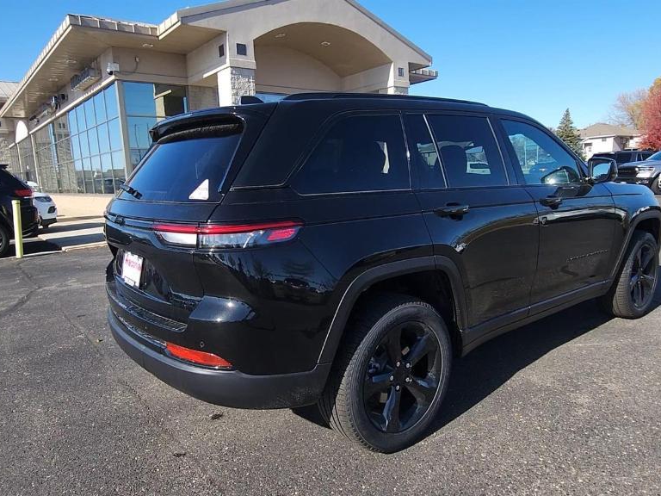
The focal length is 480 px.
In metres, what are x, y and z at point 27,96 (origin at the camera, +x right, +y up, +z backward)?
(-15.59, 7.80, -24.22)

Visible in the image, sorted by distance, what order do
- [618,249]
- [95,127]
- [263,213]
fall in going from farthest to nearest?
[95,127], [618,249], [263,213]

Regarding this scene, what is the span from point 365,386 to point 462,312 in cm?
78

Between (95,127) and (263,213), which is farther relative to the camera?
(95,127)

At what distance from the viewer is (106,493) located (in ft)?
7.30

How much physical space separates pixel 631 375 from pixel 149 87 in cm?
1638

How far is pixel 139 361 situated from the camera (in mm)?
2485

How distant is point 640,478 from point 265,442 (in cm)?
186

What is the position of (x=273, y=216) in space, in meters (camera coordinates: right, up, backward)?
(-0.25, 0.14, -2.10)

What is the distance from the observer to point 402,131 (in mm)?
2765

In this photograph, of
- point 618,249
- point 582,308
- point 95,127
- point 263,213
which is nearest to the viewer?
point 263,213

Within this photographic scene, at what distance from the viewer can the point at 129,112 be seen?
16003mm

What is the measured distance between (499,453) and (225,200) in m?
1.90

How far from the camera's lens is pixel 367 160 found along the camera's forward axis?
2.57 metres

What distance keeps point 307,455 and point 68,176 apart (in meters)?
25.3

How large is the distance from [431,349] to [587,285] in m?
1.88

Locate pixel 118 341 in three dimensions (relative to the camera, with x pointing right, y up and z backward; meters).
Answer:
(-1.22, -0.54, -2.72)

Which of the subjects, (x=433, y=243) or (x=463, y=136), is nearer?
(x=433, y=243)

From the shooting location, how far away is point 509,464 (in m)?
2.42

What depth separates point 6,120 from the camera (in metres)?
36.1

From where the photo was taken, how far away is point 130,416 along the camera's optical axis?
9.54ft

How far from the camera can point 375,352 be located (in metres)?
2.50

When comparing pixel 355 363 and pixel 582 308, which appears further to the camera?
pixel 582 308
